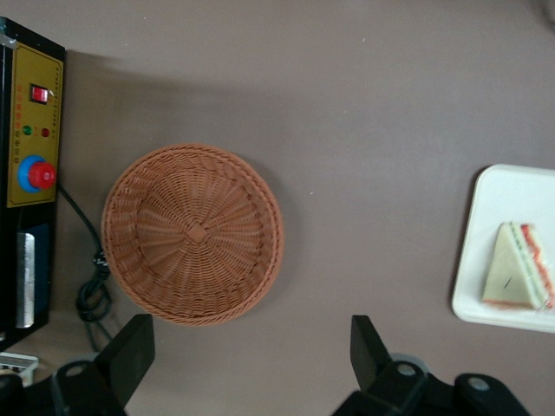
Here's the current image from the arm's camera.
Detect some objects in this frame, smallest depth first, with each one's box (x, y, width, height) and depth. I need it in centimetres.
black yellow control box: [0, 17, 65, 334], 48.1 cm
white plate: [452, 165, 103, 168], 54.6 cm
brown wicker basket: [102, 144, 182, 182], 57.0 cm

